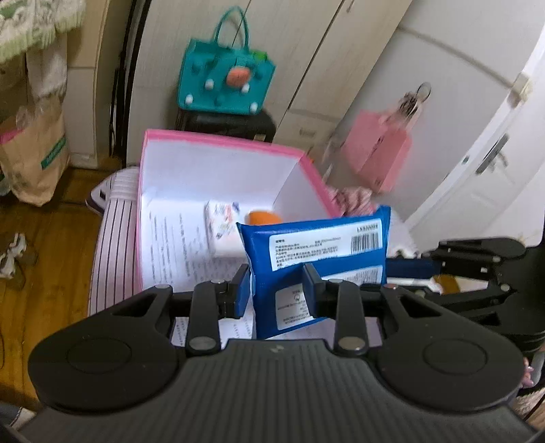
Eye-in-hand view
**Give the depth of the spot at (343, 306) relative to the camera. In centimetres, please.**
About 7.9 centimetres.

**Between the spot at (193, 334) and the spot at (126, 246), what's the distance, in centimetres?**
I get 23.5 centimetres.

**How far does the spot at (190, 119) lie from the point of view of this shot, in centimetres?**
Maybe 73.6 centimetres.

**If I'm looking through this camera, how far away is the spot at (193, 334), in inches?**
2.4 inches, roughly.

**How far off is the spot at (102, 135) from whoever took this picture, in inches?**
38.0 inches or so.

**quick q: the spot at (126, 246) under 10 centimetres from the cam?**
Nope

